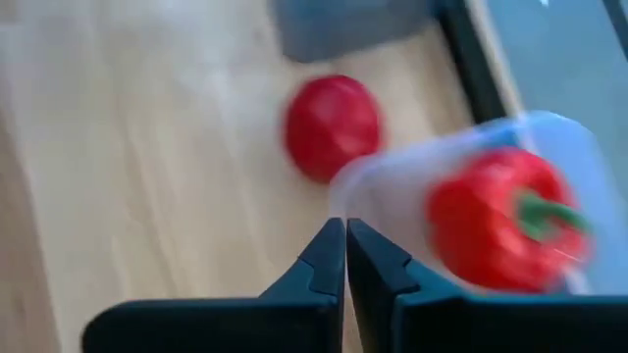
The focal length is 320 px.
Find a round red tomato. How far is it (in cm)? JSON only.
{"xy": [332, 117], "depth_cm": 17.7}
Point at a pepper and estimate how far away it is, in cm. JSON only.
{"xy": [508, 226], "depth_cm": 15.2}
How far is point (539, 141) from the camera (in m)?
0.168
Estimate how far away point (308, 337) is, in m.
0.035
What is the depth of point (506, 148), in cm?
16.9
